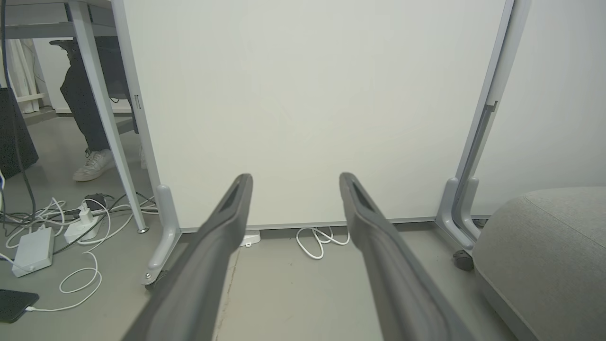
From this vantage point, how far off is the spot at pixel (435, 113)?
~68.9 centimetres
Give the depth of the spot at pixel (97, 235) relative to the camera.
~83.8 centimetres
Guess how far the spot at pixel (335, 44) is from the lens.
~58.9 centimetres
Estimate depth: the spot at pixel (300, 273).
~71.1 centimetres
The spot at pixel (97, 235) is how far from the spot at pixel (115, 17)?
~76.8 centimetres
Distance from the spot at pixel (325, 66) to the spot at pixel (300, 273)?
~61.0 centimetres
